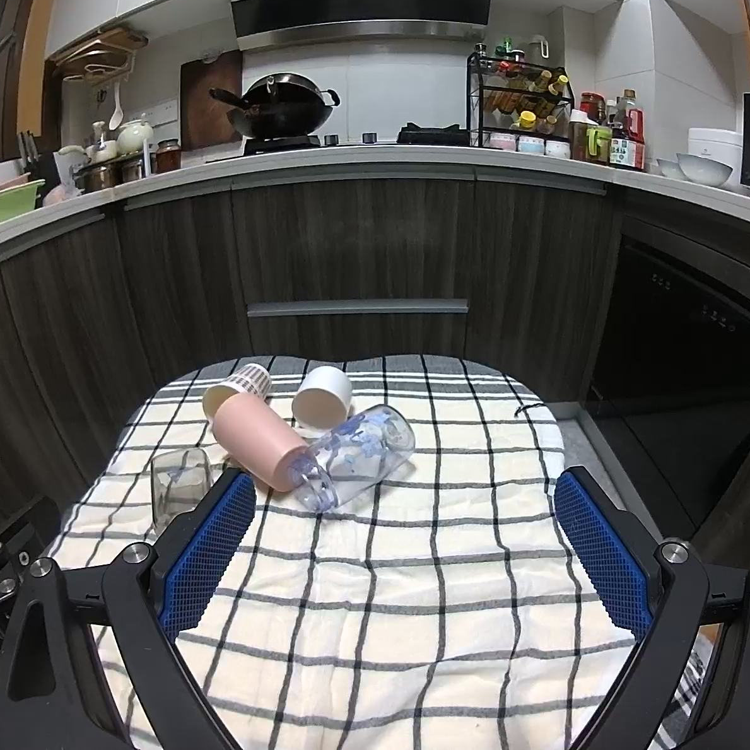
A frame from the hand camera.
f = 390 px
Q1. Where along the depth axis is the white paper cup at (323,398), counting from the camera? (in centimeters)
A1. About 44.0 centimeters.

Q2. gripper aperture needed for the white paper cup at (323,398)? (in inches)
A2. About 2.5 inches.

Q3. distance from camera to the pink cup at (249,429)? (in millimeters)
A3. About 377 millimeters.

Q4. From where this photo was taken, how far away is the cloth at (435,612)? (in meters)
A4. About 0.266 meters.

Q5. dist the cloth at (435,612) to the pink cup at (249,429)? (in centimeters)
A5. About 25.3 centimeters.

